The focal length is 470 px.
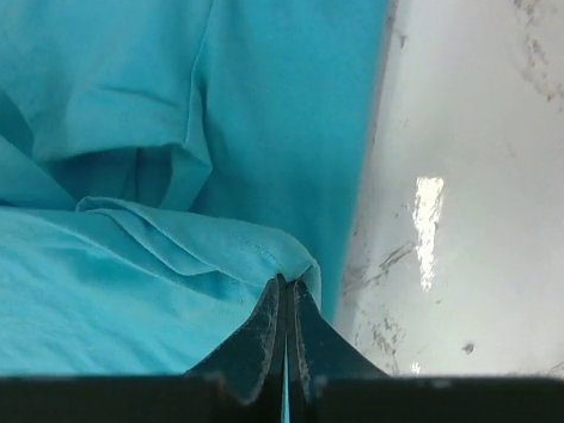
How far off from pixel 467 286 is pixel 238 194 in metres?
0.111

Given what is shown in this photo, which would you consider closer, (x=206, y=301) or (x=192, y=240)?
(x=192, y=240)

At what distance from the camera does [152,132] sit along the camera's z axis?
0.190m

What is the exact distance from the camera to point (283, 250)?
0.517 ft

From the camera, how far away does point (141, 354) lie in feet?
0.728

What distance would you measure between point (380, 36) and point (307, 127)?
4.5 cm

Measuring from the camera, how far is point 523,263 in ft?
0.658

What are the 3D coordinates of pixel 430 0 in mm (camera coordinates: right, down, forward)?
(58, -82, 183)

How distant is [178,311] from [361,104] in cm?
11.6

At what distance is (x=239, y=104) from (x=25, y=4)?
102mm

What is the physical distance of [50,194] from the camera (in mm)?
195

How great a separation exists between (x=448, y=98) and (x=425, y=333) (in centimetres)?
10.7

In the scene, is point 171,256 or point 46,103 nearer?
point 171,256

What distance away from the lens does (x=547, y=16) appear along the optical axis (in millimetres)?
177

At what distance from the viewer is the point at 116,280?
19.8cm

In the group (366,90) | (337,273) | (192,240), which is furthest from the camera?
(337,273)

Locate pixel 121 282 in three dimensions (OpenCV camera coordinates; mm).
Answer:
(-68, 30, 198)

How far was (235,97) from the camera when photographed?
194 mm

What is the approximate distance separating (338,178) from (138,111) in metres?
0.086

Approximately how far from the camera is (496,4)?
17.9 cm

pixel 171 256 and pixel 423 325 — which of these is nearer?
pixel 171 256

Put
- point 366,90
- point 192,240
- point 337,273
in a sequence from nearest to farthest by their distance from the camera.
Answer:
point 192,240, point 366,90, point 337,273

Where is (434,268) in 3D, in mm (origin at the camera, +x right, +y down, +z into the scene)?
(69, 26, 208)
